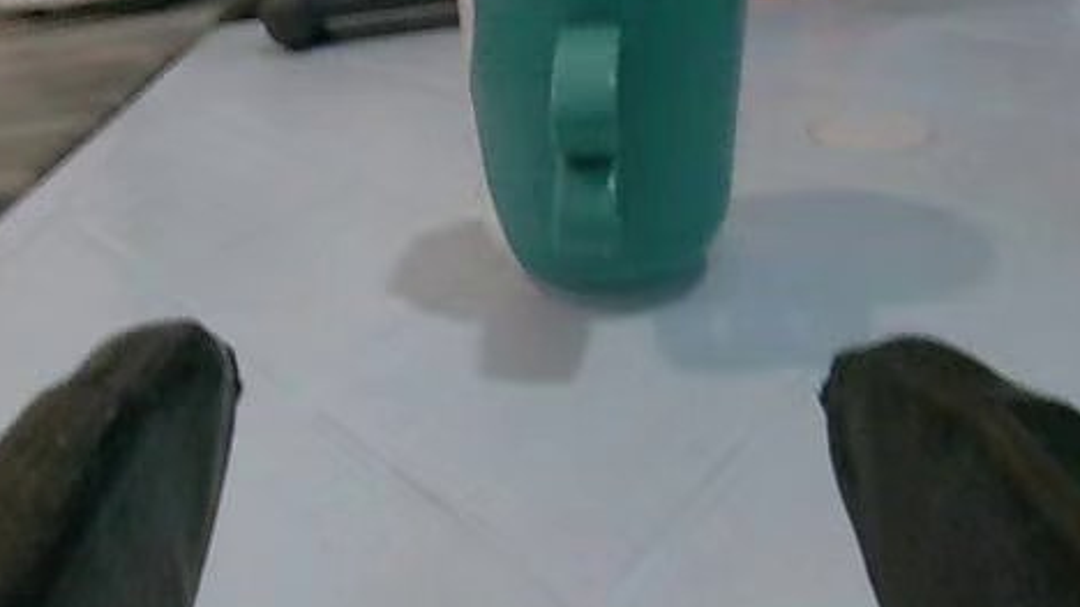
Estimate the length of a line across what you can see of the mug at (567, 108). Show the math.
Actual size ≈ 7.3 cm
Endpoints: (475, 106), (736, 113)
Size in the image = sqrt((736 - 475)^2 + (113 - 106)^2) = 261 px
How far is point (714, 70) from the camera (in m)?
0.247
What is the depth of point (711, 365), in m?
0.255
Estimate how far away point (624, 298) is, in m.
0.291
